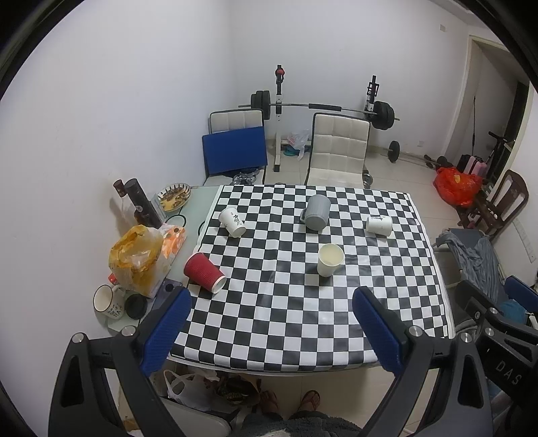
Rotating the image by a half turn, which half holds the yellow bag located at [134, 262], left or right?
right
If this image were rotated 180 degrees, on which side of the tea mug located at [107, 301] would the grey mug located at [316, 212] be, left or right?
left
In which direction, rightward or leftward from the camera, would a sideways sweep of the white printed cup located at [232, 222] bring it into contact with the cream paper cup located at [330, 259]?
rightward
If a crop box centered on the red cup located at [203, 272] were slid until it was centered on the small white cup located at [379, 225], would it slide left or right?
right
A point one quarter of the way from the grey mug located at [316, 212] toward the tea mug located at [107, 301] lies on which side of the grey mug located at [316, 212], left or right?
left
